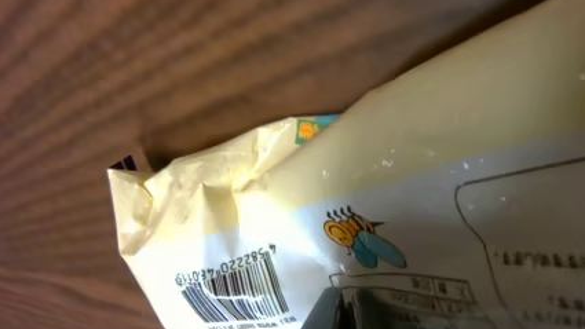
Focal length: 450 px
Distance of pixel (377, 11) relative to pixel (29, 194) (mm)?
175 mm
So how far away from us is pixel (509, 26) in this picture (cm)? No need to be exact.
7 cm
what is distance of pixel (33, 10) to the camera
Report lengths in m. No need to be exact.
0.15 m
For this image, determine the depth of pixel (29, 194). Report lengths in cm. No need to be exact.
20 cm
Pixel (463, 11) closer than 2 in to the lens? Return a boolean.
false
